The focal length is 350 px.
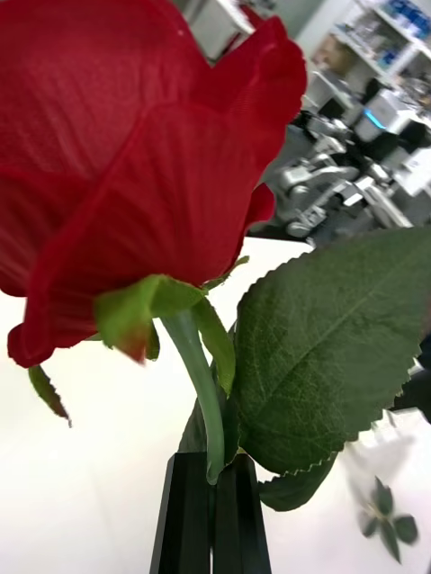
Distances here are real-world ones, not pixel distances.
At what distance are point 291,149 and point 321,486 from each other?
481.3cm

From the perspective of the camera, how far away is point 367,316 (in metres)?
0.081

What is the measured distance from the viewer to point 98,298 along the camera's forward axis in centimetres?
7.1

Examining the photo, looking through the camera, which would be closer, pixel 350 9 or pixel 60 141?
pixel 60 141

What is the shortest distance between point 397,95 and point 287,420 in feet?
7.755

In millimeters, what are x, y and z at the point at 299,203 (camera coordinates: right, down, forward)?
(523, -521, 2207)

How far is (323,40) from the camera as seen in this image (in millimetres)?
5464

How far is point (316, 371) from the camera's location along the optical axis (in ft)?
0.276

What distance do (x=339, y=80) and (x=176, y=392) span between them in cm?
634.3

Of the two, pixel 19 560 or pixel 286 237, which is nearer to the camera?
pixel 19 560

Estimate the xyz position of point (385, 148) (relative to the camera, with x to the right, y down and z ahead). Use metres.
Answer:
(0.947, -0.771, 1.955)

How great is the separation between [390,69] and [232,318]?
19.741 ft

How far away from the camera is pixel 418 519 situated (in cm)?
64.6

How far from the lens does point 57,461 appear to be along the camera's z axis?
1.154ft

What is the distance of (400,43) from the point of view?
5.019 m

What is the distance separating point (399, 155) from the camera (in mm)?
1939

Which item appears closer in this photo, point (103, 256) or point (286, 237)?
point (103, 256)

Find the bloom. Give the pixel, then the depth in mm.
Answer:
(134, 153), 61 mm
